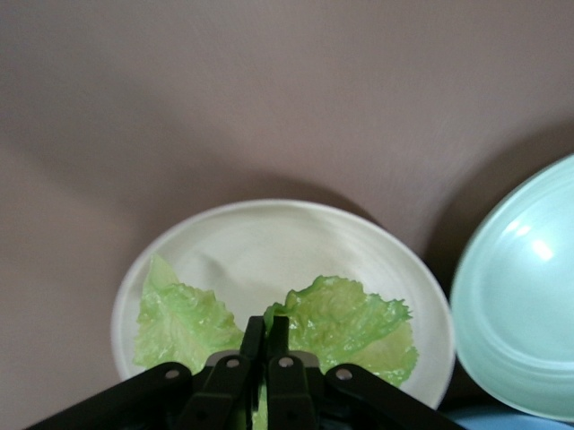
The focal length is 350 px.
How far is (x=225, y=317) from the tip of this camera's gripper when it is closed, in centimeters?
2.7

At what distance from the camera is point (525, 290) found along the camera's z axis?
226mm

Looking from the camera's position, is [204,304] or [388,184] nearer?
[204,304]

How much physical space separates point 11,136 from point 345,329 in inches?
9.29

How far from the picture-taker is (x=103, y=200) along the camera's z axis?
0.231 meters

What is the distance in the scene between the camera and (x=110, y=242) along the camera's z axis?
0.241 m

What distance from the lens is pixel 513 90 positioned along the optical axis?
0.641 feet

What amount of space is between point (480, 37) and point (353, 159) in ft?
0.307

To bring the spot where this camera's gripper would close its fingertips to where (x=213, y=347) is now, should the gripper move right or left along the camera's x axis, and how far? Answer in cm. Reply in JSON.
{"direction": "left", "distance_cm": 2.7}

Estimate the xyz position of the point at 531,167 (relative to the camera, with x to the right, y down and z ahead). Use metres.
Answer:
(0.147, -0.031, 0.209)

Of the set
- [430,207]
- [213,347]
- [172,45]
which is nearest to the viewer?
[213,347]

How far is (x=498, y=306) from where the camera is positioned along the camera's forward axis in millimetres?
228

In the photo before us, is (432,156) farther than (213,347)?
Yes

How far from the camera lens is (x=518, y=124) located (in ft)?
0.660

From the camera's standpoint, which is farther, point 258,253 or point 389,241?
point 258,253

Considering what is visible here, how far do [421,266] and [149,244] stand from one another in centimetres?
17.8

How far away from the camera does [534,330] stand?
23.6 cm

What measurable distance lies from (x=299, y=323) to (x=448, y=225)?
12.5 centimetres

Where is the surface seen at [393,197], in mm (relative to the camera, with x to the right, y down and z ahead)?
(65, -14, 220)

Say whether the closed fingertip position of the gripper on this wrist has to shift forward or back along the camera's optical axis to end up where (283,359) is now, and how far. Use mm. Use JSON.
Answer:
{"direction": "back", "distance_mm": 44}

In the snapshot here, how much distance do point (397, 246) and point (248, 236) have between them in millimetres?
92

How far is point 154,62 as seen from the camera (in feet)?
0.658

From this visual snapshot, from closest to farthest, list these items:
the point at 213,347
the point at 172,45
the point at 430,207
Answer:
the point at 213,347 < the point at 172,45 < the point at 430,207

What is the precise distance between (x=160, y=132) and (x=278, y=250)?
4.14 inches

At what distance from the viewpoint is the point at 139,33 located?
0.196 meters

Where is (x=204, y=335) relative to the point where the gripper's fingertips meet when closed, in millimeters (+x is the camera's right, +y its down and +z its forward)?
(-32, -5, 7)

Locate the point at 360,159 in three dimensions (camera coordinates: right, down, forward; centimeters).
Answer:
(4.4, -3.7, 21.3)
